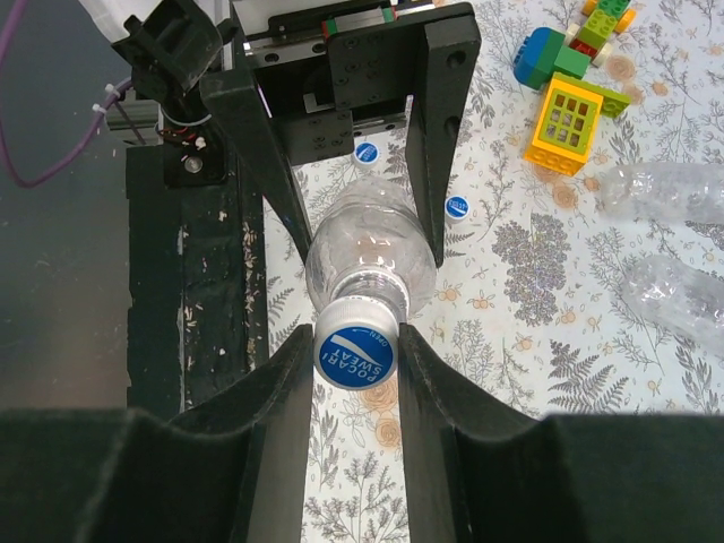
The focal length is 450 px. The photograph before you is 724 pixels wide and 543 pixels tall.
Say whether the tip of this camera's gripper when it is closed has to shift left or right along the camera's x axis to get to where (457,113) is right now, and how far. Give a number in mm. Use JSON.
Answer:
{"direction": "right", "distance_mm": 45}

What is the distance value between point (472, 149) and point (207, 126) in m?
0.309

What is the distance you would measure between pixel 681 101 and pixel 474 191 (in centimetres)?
30.6

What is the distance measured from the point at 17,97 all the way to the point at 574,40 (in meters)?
0.671

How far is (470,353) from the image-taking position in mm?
465

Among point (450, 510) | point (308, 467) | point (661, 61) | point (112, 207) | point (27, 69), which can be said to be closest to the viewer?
point (450, 510)

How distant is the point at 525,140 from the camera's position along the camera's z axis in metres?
0.532

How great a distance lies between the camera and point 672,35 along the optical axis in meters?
0.583

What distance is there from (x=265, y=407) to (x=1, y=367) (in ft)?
1.659

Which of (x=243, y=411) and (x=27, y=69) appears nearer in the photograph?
(x=243, y=411)

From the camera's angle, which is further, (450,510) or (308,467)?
(308,467)

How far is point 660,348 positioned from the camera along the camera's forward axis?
0.476 meters

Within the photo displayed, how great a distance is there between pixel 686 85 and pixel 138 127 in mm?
682

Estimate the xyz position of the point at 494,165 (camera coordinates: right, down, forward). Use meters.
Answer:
(0.156, -0.130, 0.522)

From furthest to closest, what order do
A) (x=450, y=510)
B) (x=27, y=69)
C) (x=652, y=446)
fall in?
1. (x=27, y=69)
2. (x=450, y=510)
3. (x=652, y=446)

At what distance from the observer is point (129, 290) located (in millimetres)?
467

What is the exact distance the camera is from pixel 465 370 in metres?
0.461

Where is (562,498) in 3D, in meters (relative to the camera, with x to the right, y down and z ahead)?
(0.015, 0.017, 0.033)

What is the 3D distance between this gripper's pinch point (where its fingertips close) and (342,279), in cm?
3.0

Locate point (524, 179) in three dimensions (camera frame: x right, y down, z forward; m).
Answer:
(0.190, -0.114, 0.519)

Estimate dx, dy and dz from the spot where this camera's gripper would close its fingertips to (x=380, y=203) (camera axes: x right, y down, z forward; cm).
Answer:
(1.0, -5.4, 6.1)

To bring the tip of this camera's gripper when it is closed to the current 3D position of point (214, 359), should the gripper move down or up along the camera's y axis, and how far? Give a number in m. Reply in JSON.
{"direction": "down", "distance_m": 0.066}

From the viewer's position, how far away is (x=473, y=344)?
0.468 metres

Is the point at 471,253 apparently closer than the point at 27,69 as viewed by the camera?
Yes

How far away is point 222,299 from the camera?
0.473 m

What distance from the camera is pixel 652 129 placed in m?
0.545

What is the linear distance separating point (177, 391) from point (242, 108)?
0.353 m
